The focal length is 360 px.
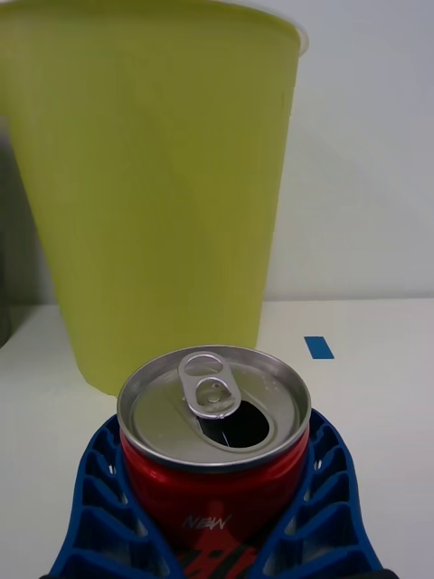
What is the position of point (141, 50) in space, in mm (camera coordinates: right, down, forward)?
(-33, -107, 157)

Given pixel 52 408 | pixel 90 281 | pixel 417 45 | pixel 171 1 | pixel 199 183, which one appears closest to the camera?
pixel 171 1

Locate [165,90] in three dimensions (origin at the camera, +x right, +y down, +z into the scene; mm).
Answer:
(-24, -94, 167)

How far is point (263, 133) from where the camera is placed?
0.680 ft

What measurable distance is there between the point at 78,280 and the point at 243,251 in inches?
4.24

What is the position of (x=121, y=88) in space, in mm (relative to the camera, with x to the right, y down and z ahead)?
(-44, -94, 163)

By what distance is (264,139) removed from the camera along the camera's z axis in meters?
0.211

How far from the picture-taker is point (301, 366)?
29.2cm

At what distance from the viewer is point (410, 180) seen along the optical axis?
0.370 metres

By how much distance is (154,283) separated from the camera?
0.214m

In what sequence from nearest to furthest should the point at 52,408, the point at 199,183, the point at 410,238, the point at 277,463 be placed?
the point at 277,463
the point at 199,183
the point at 52,408
the point at 410,238

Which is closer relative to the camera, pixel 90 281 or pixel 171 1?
pixel 171 1

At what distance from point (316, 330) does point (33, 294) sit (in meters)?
0.315

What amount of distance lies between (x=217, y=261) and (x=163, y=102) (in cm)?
9.3

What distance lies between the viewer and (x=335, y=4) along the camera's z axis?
30.2 cm

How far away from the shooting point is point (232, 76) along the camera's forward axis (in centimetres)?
17.6

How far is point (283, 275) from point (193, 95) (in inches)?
10.68

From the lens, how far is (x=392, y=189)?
373mm

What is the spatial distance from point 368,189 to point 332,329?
0.154 metres

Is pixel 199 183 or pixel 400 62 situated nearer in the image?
pixel 199 183

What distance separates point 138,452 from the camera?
0.093 meters

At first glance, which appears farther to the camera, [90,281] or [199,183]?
[90,281]

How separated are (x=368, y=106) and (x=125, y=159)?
0.273 m
